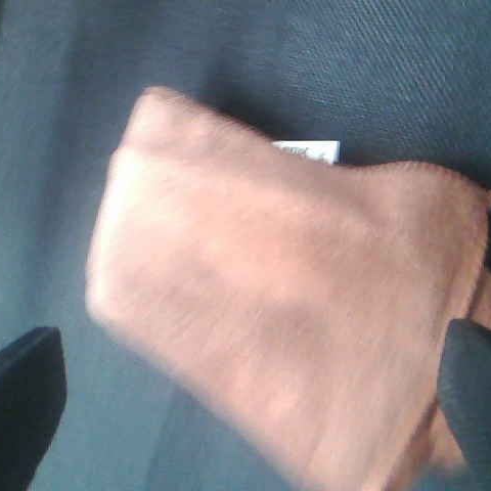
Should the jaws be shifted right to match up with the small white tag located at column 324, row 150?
Yes
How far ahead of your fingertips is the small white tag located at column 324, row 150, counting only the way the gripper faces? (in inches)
4.3 in
